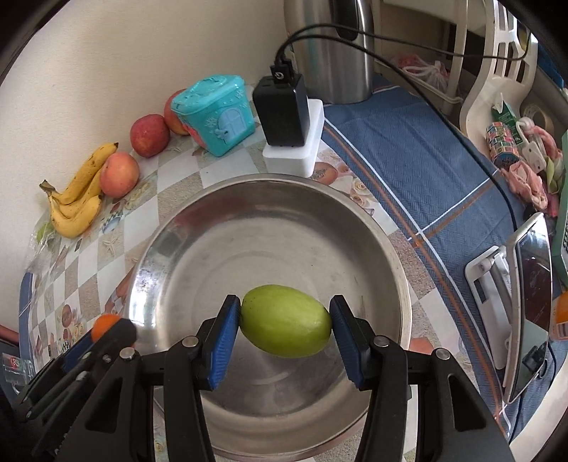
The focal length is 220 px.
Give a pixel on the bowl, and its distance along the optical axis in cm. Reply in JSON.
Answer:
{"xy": [170, 234], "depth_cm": 18.8}

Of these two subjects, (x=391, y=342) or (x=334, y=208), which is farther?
(x=334, y=208)

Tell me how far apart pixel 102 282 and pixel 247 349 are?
0.225 m

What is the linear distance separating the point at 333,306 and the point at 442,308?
0.111 metres

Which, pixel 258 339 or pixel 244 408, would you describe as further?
pixel 244 408

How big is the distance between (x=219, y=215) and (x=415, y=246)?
18.1 cm

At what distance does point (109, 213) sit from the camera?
26.7 centimetres

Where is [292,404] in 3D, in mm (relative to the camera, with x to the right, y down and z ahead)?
(7, 123, 134)

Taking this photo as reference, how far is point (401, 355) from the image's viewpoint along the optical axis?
0.064 metres

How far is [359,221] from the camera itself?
0.150 meters

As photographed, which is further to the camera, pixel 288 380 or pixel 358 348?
pixel 288 380

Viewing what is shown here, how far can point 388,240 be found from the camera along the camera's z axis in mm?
138

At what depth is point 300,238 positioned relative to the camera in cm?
18.6

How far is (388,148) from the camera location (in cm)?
21.3

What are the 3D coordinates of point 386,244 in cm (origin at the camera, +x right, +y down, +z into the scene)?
(7.1, 0.0, 13.8)

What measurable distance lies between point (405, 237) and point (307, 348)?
0.426 ft

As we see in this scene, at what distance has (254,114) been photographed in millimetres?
278

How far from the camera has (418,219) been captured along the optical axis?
0.173 m
